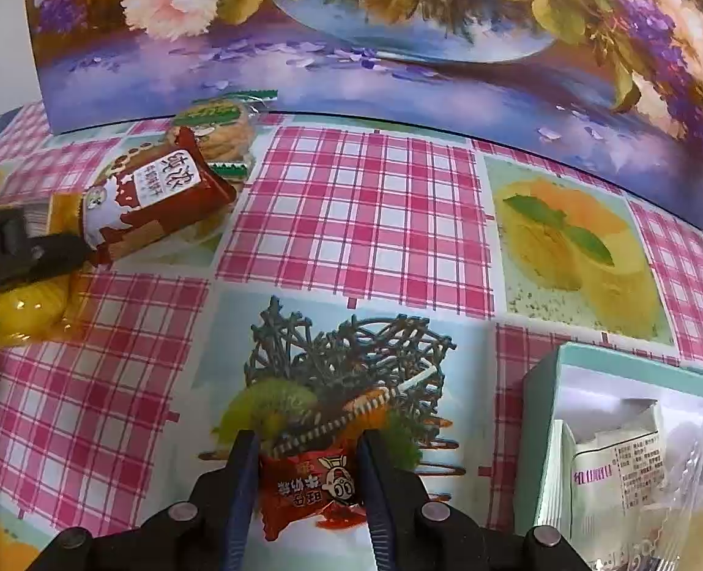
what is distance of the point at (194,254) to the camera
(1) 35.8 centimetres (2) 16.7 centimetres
(2) 16.7 centimetres
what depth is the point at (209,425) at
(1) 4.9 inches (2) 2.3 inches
(1) 4.9 inches
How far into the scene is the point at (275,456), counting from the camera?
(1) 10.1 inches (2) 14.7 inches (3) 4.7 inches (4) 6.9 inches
(3) 4.7 inches
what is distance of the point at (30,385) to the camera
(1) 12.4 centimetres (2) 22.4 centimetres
(1) 12.4 centimetres
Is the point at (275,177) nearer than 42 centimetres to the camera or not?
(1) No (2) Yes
(2) Yes
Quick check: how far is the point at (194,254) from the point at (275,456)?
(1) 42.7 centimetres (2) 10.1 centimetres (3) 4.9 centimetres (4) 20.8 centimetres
(2) 10.1 centimetres
